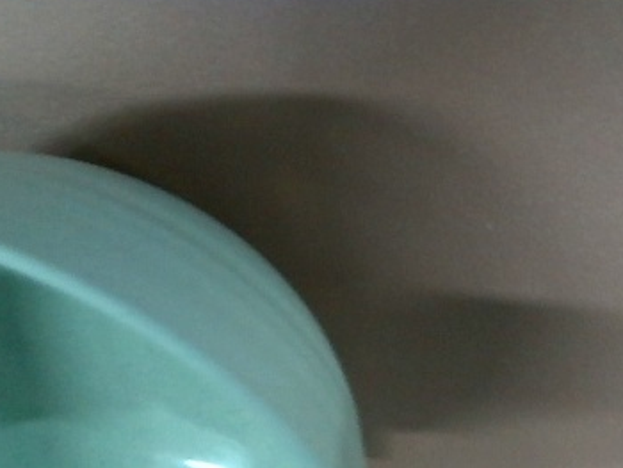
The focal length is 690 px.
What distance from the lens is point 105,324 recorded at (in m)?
0.160

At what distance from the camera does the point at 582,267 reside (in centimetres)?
14.0

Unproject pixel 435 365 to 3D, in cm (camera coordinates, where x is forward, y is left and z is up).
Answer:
(16.7, -3.1, -3.2)

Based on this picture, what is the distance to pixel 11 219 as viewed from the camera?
100 millimetres

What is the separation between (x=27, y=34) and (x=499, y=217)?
4.02 inches

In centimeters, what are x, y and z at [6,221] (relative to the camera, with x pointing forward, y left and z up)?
(10.0, 4.2, 0.2)

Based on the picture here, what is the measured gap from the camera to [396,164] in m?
0.140

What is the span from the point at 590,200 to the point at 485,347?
0.046m

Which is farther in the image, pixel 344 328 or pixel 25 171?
pixel 344 328

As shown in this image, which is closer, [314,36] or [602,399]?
[314,36]

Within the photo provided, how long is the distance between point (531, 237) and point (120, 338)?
0.101 m

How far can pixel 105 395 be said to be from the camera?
18.0 cm

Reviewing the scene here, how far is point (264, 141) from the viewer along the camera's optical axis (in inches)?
5.71

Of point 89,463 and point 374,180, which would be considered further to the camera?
point 89,463

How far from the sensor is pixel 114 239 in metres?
0.104

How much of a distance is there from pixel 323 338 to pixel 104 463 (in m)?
0.086

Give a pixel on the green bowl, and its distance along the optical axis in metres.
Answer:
(59, 401), 0.180 metres

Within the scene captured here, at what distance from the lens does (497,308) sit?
0.500 feet
